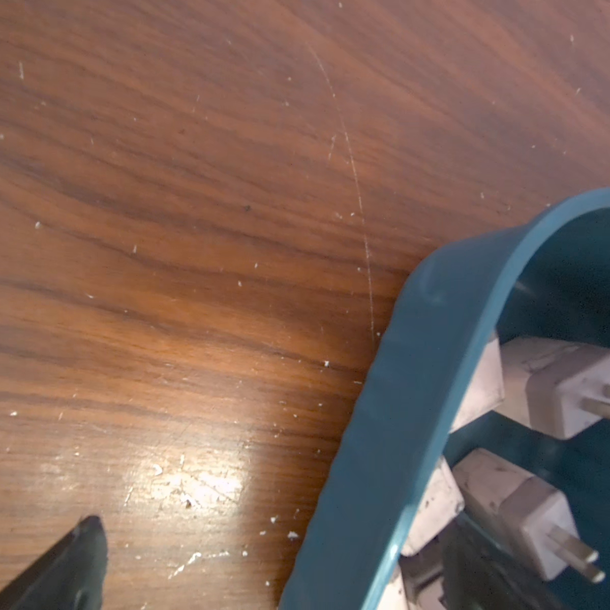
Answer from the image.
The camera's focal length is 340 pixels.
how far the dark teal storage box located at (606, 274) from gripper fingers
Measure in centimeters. 17.5 cm.
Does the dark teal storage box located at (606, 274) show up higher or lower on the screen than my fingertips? Higher.
